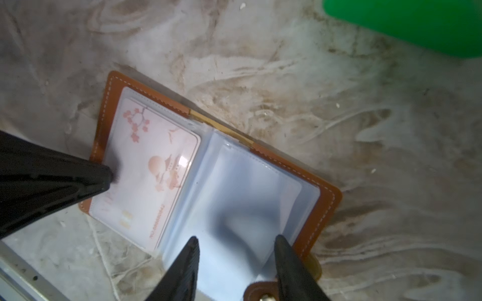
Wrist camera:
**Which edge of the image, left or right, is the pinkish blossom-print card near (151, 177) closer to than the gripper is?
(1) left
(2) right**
1

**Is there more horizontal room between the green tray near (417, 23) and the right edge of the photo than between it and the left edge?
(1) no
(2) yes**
1

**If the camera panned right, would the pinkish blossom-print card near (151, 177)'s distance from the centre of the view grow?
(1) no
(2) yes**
2

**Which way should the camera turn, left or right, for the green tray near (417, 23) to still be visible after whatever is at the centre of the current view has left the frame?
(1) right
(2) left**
1

